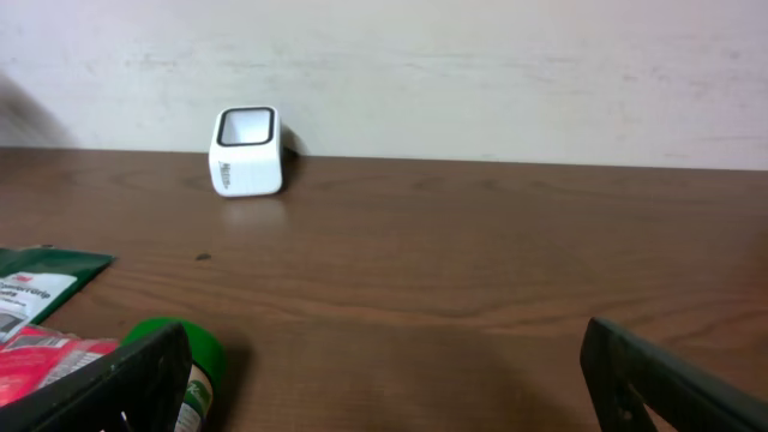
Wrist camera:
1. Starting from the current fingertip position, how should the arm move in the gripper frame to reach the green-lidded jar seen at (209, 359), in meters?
Left: 0.105 m, down: 0.108 m, forward: 0.106 m
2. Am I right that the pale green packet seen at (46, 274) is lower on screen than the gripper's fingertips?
No
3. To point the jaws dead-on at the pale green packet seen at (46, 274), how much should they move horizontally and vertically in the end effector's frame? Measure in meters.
Left: 0.314 m, down: 0.130 m
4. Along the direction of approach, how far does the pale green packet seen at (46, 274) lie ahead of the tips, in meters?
Roughly 0.231 m
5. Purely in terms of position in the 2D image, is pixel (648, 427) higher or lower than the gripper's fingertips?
Lower
